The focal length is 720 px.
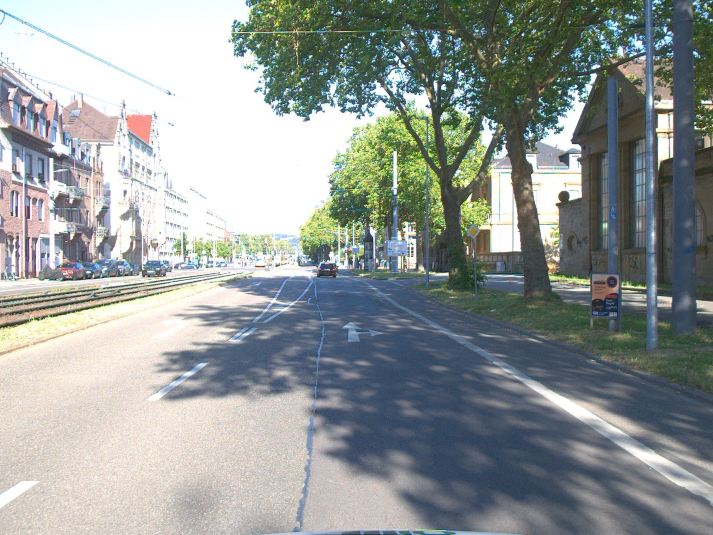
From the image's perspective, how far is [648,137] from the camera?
39.9 ft

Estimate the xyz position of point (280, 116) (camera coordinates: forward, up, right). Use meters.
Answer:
(24.41, 4.87, -2.58)

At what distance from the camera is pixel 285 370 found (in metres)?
10.4

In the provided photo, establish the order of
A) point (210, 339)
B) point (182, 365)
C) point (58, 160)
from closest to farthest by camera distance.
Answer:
1. point (182, 365)
2. point (210, 339)
3. point (58, 160)

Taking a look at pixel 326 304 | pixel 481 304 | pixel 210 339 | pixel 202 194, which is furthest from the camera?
pixel 202 194

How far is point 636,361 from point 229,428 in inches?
284

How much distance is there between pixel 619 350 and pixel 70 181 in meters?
71.7

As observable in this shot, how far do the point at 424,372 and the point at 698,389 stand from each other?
3626 mm

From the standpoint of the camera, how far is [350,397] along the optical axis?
330 inches

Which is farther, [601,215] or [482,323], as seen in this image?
[601,215]

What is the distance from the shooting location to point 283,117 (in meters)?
24.5

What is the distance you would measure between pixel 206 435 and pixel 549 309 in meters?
15.6

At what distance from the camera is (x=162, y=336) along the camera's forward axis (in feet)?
47.8

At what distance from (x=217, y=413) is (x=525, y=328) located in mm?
11666

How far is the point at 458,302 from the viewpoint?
2835 centimetres

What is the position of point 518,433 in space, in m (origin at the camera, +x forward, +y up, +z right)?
(6.75, -1.48, 1.52)

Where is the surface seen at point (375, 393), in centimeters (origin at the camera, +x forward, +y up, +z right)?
(860, -143, 23)

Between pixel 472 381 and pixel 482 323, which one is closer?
pixel 472 381

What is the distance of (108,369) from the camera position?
1019cm

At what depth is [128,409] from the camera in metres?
7.54

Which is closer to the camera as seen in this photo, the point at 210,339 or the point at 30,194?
the point at 210,339

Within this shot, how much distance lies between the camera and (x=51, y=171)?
196 ft

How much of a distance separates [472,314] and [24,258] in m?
50.5
